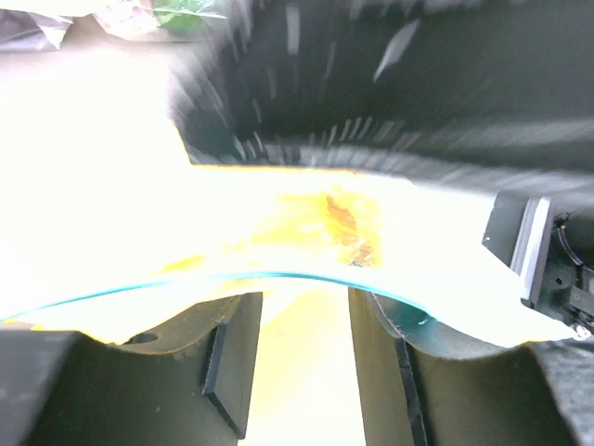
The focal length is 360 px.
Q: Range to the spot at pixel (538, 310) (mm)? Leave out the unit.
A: 289
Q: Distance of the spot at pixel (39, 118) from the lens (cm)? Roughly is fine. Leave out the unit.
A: 30
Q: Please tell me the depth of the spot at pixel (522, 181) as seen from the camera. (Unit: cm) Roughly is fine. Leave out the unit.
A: 5
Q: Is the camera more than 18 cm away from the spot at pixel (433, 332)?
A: No.
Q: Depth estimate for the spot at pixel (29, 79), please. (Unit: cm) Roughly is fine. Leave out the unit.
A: 31
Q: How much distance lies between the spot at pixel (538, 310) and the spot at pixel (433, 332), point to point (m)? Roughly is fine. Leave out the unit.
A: 0.27
